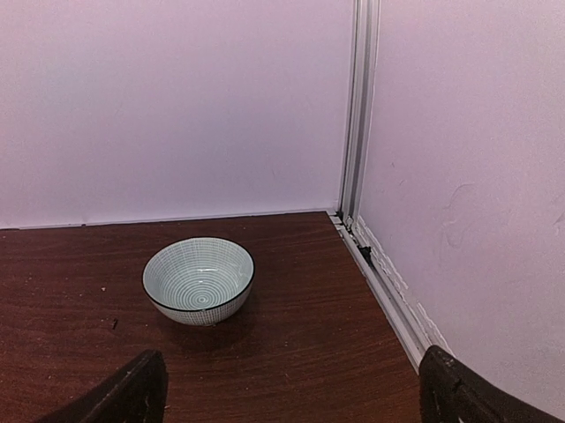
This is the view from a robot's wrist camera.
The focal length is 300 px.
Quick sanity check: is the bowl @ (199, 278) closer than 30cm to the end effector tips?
yes
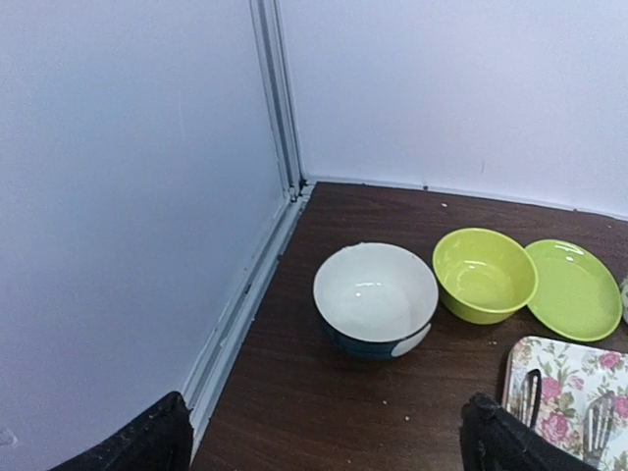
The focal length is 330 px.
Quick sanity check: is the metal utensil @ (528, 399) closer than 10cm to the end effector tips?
no
